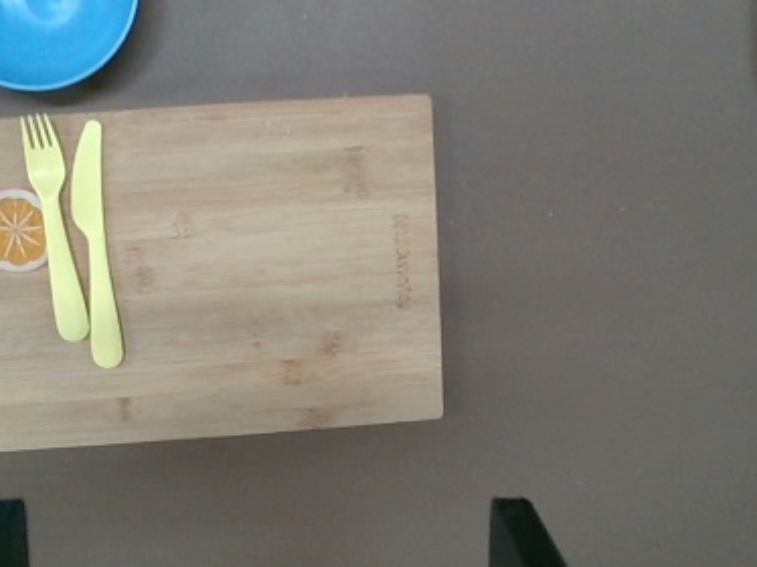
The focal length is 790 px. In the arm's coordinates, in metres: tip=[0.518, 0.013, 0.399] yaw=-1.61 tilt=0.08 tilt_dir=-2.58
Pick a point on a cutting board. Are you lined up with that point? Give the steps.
Cutting board: at (274, 229)
Going straight down, the gripper lands at: (270, 222)
Error right in the image ≈ 0.002 m
Error up in the image ≈ -0.006 m
Image right, in the arm's axes = (cos(yaw), sin(yaw)) = (cos(-1.61), sin(-1.61)) = (-0.039, -0.999)
Image up, in the arm's axes = (-sin(yaw), cos(yaw)) = (0.999, -0.039)
Move = error right × image right + error up × image up = 0.002 × (-0.039, -0.999) + (-0.006) × (0.999, -0.039) = (-0.006, -0.002) m
Target = tip + move = (0.518, 0.013) + (-0.006, -0.002) = (0.512, 0.011) m
Length of the move = √((-0.006)² + (-0.002)²) = 0.006 m
Lined up (within 0.02 m)? 0.006 < 0.02, so yes
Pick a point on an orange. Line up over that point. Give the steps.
Orange: at (9, 221)
Going straight down, the gripper lands at: (270, 222)
Error right in the image ≈ -0.179 m
Error up in the image ≈ 0.007 m
Image right, in the arm's axes = (cos(yaw), sin(yaw)) = (cos(-1.61), sin(-1.61)) = (-0.039, -0.999)
Image up, in the arm's axes = (-sin(yaw), cos(yaw)) = (0.999, -0.039)
Move = error right × image right + error up × image up = -0.179 × (-0.039, -0.999) + 0.007 × (0.999, -0.039) = (0.014, 0.179) m
Target = tip + move = (0.518, 0.013) + (0.014, 0.179) = (0.532, 0.192) m
Length of the move = √(0.014² + 0.179²) = 0.180 m
Already lined up (within 0.02 m)? 0.180 ≥ 0.02, so no
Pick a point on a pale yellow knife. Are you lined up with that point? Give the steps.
Pale yellow knife: at (86, 189)
Going straight down, the gripper lands at: (270, 222)
Error right in the image ≈ -0.126 m
Error up in the image ≈ 0.027 m
Image right, in the arm's axes = (cos(yaw), sin(yaw)) = (cos(-1.61), sin(-1.61)) = (-0.039, -0.999)
Image up, in the arm's axes = (-sin(yaw), cos(yaw)) = (0.999, -0.039)
Move = error right × image right + error up × image up = -0.126 × (-0.039, -0.999) + 0.027 × (0.999, -0.039) = (0.032, 0.125) m
Target = tip + move = (0.518, 0.013) + (0.032, 0.125) = (0.550, 0.138) m
Length of the move = √(0.032² + 0.125²) = 0.129 m
Lined up (within 0.02 m)? 0.129 ≥ 0.02, so no
